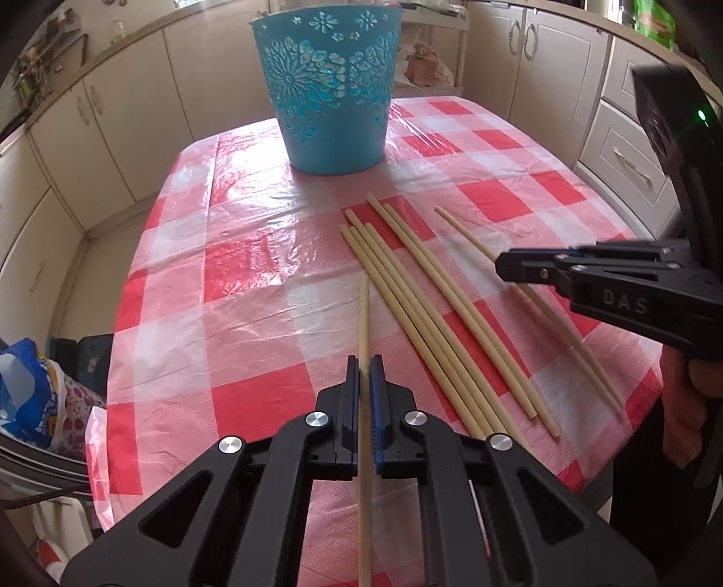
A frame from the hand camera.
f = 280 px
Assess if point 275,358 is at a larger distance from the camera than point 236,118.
no
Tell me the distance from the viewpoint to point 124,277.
74.0 cm
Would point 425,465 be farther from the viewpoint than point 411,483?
no
